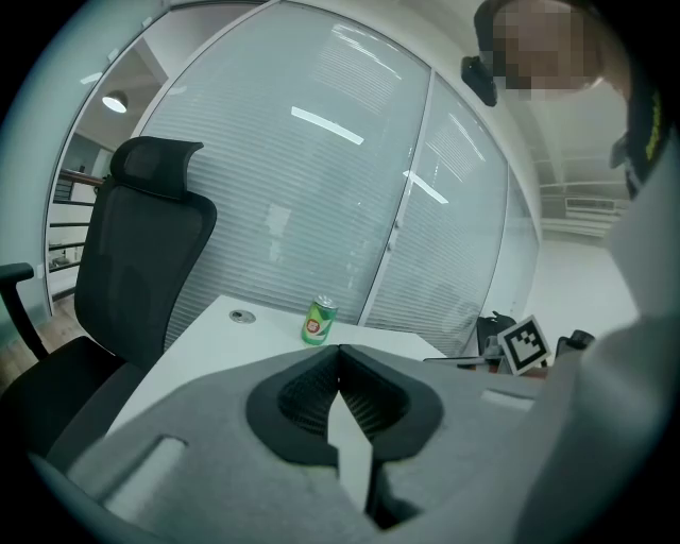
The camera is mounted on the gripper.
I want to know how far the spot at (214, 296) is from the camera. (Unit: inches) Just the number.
18

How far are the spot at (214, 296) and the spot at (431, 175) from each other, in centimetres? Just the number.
103

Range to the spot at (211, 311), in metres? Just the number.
0.32

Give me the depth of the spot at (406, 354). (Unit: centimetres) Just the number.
47

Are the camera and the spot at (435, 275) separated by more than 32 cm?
Yes

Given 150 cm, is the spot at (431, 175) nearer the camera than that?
Yes

